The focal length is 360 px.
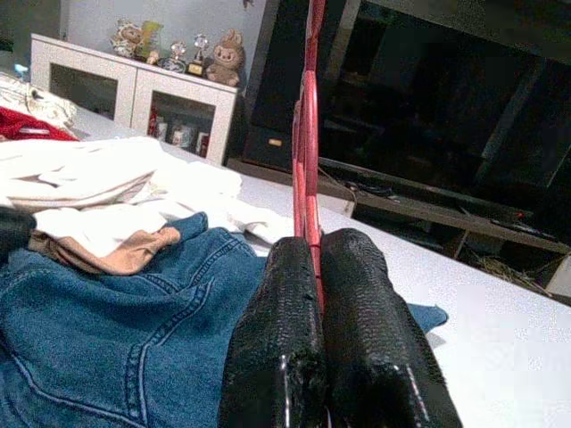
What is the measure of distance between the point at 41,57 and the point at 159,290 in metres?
1.37

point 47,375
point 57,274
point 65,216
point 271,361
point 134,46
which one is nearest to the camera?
point 271,361

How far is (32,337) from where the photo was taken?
215 millimetres

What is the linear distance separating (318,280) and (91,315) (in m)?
0.22

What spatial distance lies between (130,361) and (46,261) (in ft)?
0.40

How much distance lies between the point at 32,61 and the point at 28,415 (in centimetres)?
148.9

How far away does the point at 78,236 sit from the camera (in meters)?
0.34

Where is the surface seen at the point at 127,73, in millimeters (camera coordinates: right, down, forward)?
(-595, -514, 1316)

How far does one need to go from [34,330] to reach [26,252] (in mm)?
103

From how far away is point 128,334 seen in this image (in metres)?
0.25

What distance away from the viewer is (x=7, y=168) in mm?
441

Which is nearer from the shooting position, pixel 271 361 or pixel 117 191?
pixel 271 361

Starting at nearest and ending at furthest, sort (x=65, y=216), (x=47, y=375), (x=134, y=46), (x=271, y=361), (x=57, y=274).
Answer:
(x=271, y=361)
(x=47, y=375)
(x=57, y=274)
(x=65, y=216)
(x=134, y=46)

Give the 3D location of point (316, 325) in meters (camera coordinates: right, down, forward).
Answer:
(0.005, 0.020, 0.064)

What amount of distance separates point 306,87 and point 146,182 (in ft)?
1.31

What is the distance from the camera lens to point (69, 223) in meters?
0.35

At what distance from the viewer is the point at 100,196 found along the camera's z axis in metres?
0.42

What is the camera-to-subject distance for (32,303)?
0.774 feet

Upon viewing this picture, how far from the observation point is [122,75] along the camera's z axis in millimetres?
1316

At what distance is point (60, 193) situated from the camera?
15.22 inches

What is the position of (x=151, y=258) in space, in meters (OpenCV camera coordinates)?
(-0.142, 0.048, 0.373)

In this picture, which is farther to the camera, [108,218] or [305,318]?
[108,218]

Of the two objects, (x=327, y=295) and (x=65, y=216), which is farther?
(x=65, y=216)
